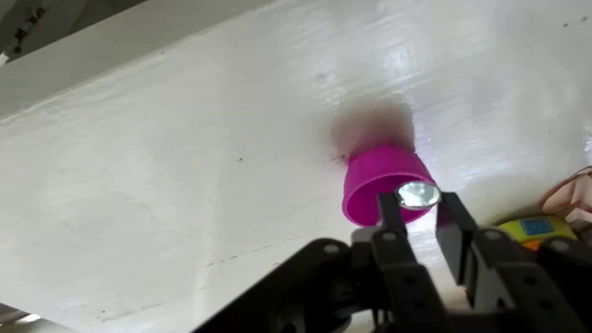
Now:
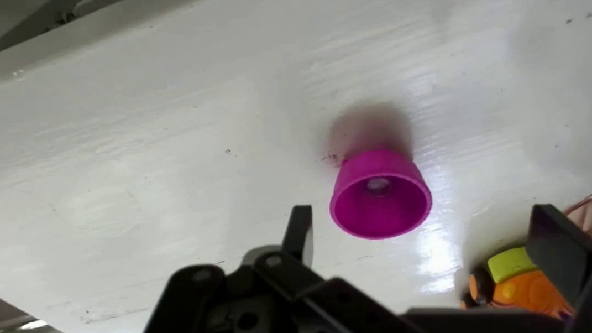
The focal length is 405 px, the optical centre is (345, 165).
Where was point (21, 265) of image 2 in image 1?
[35, 276]
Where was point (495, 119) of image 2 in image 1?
[493, 112]
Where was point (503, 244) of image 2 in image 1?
[498, 219]
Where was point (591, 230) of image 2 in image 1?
[579, 201]
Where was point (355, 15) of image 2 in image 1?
[361, 29]
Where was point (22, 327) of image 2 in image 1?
[18, 321]
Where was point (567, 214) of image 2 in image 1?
[556, 189]
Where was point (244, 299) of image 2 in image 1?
on the gripper
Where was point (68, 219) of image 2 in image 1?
[80, 232]
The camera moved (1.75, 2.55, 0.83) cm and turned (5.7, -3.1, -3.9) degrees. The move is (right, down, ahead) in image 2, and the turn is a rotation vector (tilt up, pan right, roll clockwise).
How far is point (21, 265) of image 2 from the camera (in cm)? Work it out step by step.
In image 1: (35, 276)
Lens distortion: small
Corrected for the turn = (35, 276) rotated by (-5.7, 3.1, 3.9) degrees = (52, 295)
Shift in x = 52 − 21 = 31 px
Pixels from centre = 52 − 345 = -293 px
Depth = (focal length × move right − pixels from centre × move ahead) ÷ shift = (405 × 1.75 − (-293) × 0.83) ÷ 31 = (708.75 − (-243.19)) ÷ 31 = 951.94 ÷ 31 = 30.7 cm
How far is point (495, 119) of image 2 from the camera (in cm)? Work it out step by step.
In image 1: (493, 112)
Lens distortion: small
Corrected for the turn = (493, 112) rotated by (-5.7, 3.1, 3.9) degrees = (519, 163)
Shift in y = 163 − 119 = 44 px
Pixels from centre = 163 − 165 = -2 px
Depth = (focal length × move down − pixels from centre × move ahead) ÷ shift = (405 × 2.55 − (-2) × 0.83) ÷ 44 = (1032.75 − (-1.66)) ÷ 44 = 1034.41 ÷ 44 = 23.5 cm
